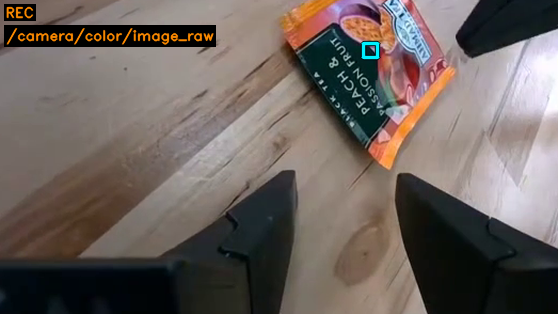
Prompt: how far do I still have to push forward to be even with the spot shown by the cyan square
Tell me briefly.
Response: About 4.2cm.

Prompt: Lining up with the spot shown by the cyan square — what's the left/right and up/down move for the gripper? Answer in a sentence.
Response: Translate 0.9cm to the right and 3.8cm up.

